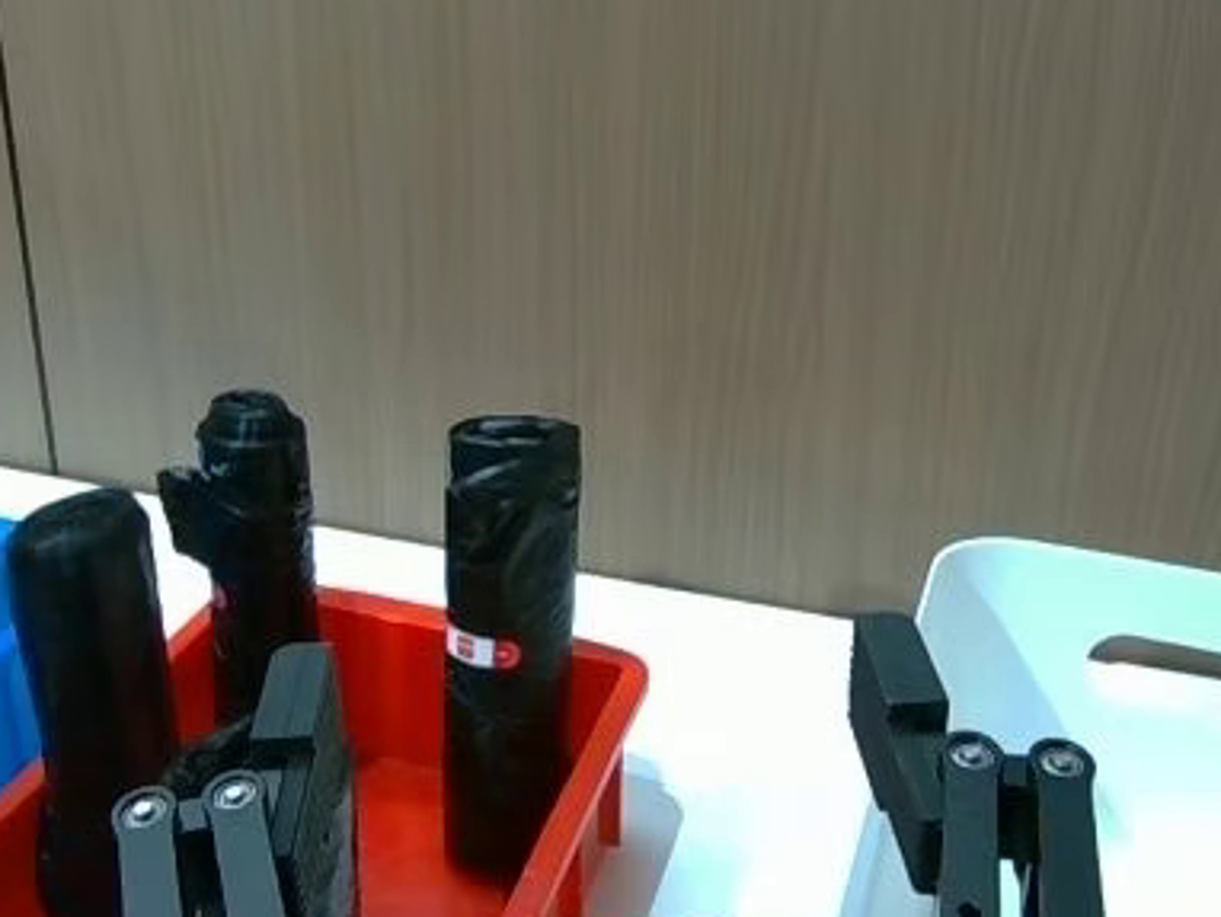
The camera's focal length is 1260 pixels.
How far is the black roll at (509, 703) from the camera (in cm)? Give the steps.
Real span: about 16.4 cm
Endpoints: (507, 874), (515, 417)
Span in the image = sqrt((515 - 507)^2 + (874 - 417)^2) = 457 px
Distance from the camera = focal length * real span / span in the image = 1260 * 16.4 / 457 = 45.2 cm
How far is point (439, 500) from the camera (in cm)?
67.6
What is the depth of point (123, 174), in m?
0.672
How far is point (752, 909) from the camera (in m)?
0.444
